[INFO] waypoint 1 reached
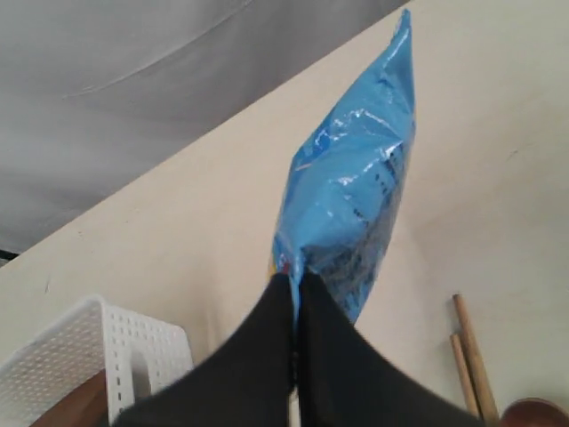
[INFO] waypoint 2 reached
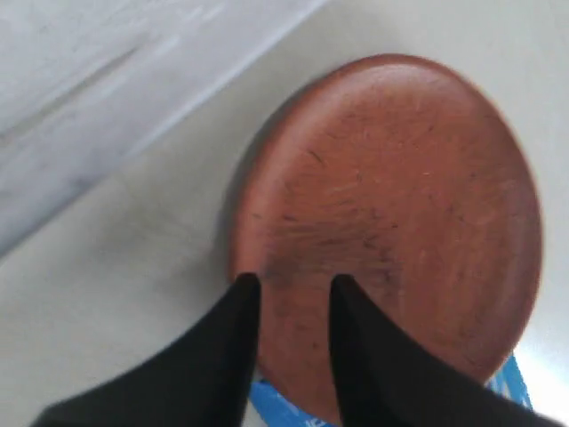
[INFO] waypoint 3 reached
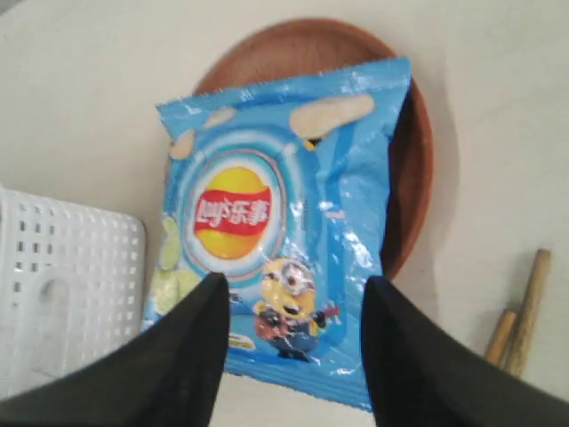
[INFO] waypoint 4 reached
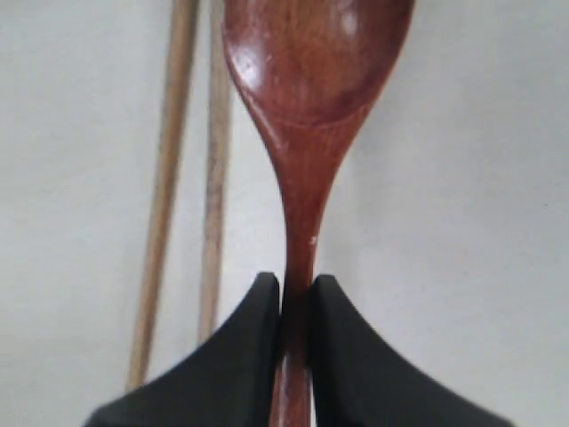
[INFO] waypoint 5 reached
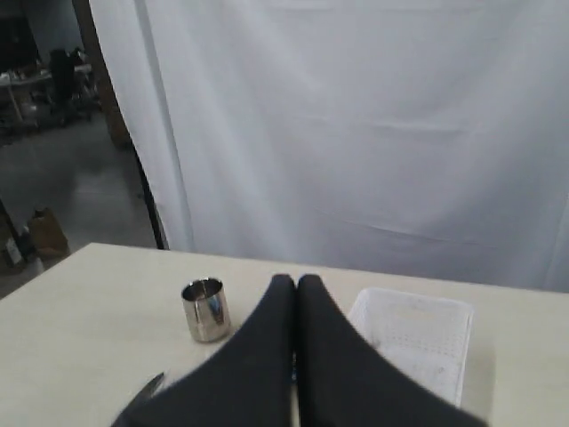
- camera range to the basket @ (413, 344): 62.5 cm.
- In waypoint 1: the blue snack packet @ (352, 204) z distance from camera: 12.2 cm.
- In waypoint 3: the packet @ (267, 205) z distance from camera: 16.7 cm.
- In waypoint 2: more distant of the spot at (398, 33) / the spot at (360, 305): The spot at (398, 33).
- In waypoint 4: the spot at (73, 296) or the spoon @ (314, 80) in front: The spoon @ (314, 80).
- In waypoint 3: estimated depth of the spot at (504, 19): 18.1 cm.
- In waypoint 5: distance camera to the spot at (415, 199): 109.3 cm.
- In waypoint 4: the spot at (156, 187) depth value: 15.6 cm.
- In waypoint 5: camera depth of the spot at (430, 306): 59.3 cm.
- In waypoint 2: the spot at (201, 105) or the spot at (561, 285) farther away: The spot at (561, 285).
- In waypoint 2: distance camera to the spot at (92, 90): 12.9 cm.
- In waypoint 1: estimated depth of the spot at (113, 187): 94.1 cm.
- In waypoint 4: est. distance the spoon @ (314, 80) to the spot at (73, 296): 13.6 cm.
